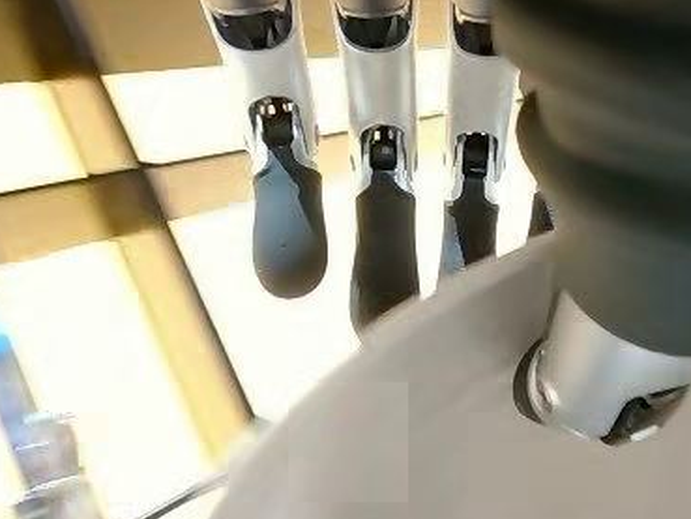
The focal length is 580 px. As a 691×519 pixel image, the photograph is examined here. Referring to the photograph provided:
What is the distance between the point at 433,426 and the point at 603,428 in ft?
0.12

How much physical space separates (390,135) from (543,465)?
0.286ft

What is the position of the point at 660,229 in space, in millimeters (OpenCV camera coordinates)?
(35, -3, 61)

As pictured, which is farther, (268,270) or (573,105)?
(268,270)

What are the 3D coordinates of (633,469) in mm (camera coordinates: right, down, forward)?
(65, 48, 125)

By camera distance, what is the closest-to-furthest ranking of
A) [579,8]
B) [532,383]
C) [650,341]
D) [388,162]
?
[579,8]
[650,341]
[532,383]
[388,162]

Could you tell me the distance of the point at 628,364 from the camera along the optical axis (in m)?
0.08

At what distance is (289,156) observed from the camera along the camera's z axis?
0.454 feet

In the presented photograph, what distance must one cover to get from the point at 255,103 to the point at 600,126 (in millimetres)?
94

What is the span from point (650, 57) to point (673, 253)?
2.2cm

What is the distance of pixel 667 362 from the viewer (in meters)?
0.08

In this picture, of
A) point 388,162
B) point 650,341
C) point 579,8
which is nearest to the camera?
point 579,8

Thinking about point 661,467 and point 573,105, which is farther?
point 661,467

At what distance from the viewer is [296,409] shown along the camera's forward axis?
113 mm

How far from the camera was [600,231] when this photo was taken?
0.216 ft

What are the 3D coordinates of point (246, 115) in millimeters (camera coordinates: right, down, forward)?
(-22, -34, 141)

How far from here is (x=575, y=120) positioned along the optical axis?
61 millimetres

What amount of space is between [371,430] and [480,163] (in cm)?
7.5

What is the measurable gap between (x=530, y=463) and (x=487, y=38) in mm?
95

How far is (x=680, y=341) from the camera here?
7.4 centimetres

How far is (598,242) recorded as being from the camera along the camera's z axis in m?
0.07

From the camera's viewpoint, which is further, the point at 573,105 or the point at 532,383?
the point at 532,383

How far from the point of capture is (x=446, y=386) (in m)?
0.12
